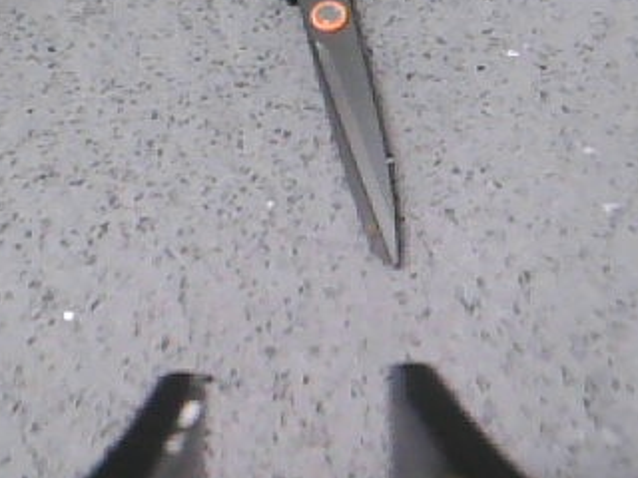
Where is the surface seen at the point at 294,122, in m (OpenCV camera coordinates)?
(-0.007, -0.033, 0.274)

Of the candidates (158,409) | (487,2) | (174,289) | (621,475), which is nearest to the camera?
(158,409)

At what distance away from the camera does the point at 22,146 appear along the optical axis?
272mm

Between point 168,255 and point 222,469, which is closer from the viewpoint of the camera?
point 222,469

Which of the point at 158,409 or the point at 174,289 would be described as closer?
the point at 158,409

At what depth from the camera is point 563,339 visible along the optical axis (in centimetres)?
24.0

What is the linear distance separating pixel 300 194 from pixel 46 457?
91 millimetres

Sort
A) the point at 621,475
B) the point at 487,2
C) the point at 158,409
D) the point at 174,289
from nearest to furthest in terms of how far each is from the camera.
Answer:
1. the point at 158,409
2. the point at 621,475
3. the point at 174,289
4. the point at 487,2

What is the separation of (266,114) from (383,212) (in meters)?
0.049

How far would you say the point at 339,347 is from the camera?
0.241 metres

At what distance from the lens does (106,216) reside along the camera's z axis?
260 mm

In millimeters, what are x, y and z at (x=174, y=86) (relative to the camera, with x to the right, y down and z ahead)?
(-42, -44, 281)

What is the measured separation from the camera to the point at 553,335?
241 millimetres

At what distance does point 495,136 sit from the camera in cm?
26.9

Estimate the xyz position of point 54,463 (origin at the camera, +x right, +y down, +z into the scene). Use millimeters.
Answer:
(-61, 52, 230)

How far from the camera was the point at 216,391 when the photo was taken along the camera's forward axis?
237 millimetres

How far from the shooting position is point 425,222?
0.843 feet

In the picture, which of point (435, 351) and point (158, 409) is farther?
point (435, 351)

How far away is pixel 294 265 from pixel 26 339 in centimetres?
6.9

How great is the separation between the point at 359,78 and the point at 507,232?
0.060 meters

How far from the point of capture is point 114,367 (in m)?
0.240

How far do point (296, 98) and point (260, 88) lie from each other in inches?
0.44
